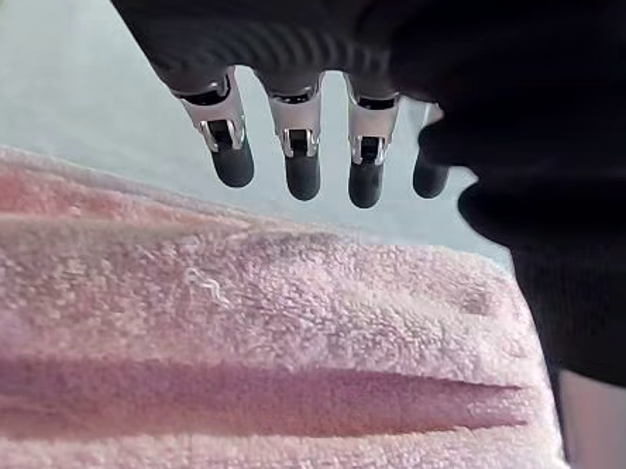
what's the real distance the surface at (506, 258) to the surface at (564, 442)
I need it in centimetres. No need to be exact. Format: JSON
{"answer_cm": 19}
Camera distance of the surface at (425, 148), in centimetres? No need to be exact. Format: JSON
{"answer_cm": 7}
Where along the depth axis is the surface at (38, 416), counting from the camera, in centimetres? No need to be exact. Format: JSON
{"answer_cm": 11}
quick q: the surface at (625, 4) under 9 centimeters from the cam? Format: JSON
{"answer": true}
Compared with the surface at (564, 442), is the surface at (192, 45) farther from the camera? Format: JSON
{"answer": true}
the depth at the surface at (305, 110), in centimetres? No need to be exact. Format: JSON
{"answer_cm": 13}
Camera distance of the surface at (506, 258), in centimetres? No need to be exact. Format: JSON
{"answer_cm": 24}
